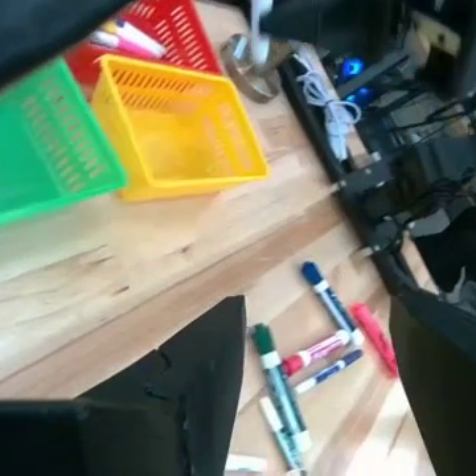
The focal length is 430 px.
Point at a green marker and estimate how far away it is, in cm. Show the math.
Position in the image: (284, 402)
Edges: (256, 326), (303, 451)
Size in pixels = √((303 - 256)² + (451 - 326)²) = 134 px
Actual size ≈ 12.1 cm
Distance from the camera = focal length · actual size / size in pixels = 430 · 12.1 / 134 = 38.8 cm
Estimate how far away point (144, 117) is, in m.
0.412
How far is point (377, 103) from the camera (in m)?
2.788
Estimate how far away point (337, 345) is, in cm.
48.6
